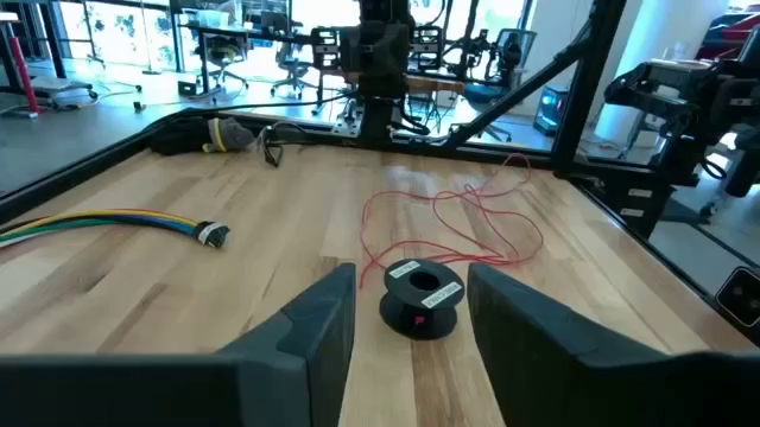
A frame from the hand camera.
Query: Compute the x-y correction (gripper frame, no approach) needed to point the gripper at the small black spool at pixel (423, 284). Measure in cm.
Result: It's 2.4cm right and 11.3cm down.
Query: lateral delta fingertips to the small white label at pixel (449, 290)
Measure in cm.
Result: Roughly 4.4cm right.
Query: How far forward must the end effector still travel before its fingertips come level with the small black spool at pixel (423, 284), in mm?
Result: Roughly 197mm.
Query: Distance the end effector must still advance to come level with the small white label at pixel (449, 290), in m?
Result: Looks like 0.182m.
